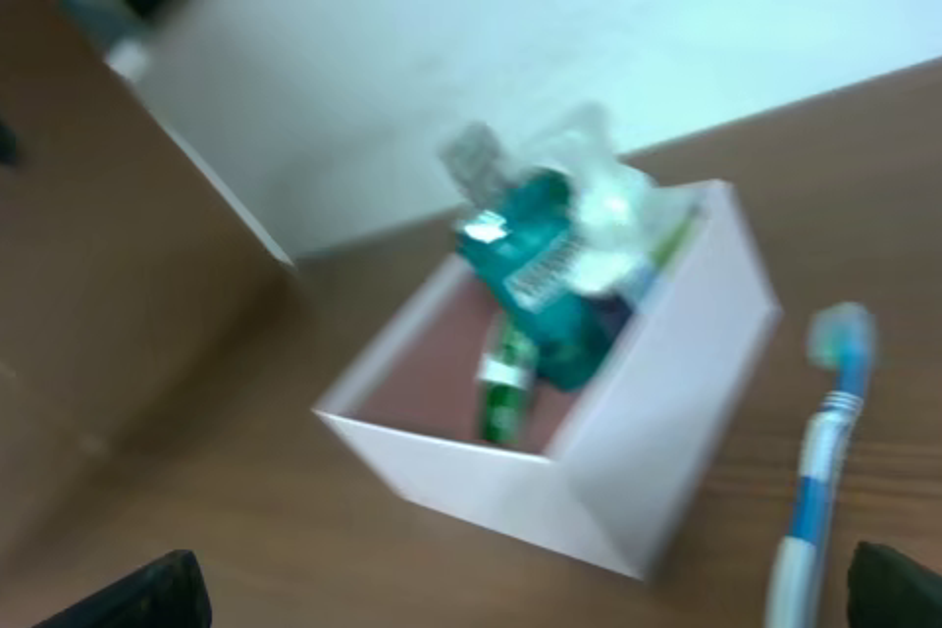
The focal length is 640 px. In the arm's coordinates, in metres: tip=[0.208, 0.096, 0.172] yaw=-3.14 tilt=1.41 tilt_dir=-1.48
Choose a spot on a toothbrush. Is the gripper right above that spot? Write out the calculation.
Toothbrush: pixel (838, 346)
Where the gripper would land: below the picture
Gap right in the picture: about 0.095 m
Gap up in the picture: about 0.220 m
Picture right, in the arm's axes = (cos(yaw), sin(yaw)) = (cos(-3.14), sin(-3.14)) = (-1.000, -0.002)
Picture up, in the arm's axes = (-sin(yaw), cos(yaw)) = (0.002, -1.000)
Move = gap right * picture right + gap up * picture up = 0.095 * (-1.000, -0.002) + 0.220 * (0.002, -1.000) = (-0.095, -0.220) m
New position = tip + move = (0.208, 0.096) + (-0.095, -0.220) = (0.113, -0.124) m
Length of the move = sqrt((-0.095)^2 + (-0.220)^2) = 0.240 m
Lined up (within 0.02 m)? 0.240 >= 0.02, so no
